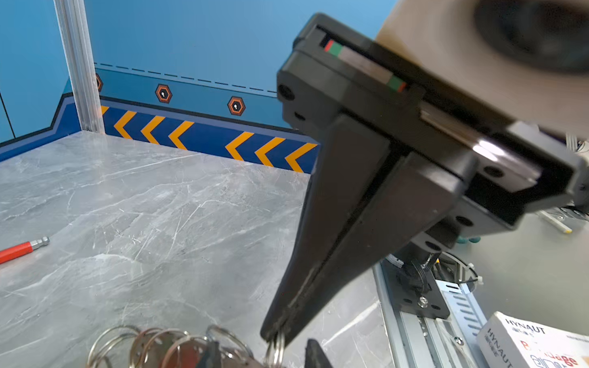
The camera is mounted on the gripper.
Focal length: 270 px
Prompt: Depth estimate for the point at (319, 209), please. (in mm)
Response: 94 millimetres

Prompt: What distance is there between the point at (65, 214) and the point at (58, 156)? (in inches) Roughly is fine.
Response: 9 inches

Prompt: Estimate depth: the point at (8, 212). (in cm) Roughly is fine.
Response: 36 centimetres

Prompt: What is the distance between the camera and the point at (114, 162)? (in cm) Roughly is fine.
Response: 54 centimetres

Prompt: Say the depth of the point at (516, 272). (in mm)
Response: 479 millimetres

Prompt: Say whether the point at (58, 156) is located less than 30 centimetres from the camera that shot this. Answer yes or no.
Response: no

